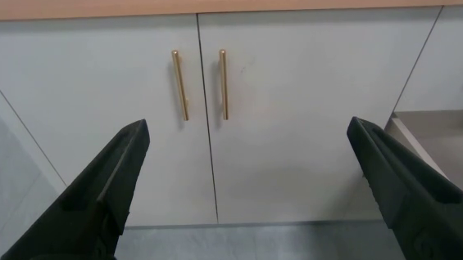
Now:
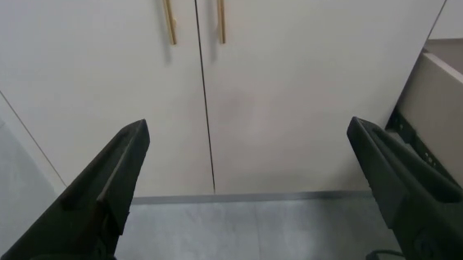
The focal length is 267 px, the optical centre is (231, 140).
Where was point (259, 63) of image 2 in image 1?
[256, 128]
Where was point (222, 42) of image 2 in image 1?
[225, 118]
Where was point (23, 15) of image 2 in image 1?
[65, 100]
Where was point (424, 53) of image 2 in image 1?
[392, 118]
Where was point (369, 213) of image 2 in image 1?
[355, 237]
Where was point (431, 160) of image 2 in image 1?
hidden
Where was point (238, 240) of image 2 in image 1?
out of view
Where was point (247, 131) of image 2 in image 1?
[246, 176]
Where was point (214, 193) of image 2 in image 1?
[217, 222]
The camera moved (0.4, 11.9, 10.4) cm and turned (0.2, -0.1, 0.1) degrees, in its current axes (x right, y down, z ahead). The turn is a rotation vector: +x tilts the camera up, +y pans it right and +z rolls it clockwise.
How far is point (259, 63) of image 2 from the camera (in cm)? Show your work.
Match in image 1: (256, 128)
Lens distortion: small
Corrected for the turn = (256, 128) rotated by (-0.2, 0.1, -0.1) degrees = (256, 129)
Disparity in y = 129 - 63 = 66 px
Pixels from centre = 129 - 140 = -11 px
Depth = (focal length * move down - pixels from centre * move ahead) / disparity = (267 * 11.9 - (-11) * 10.4) / 66 = (3177.3 - (-114.4)) / 66 = 3291.7 / 66 = 49.9 cm
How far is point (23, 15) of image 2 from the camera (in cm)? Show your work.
Match in image 1: (65, 100)
Lens distortion: too large to triangulate
Depth by eye ~ 40.9 cm
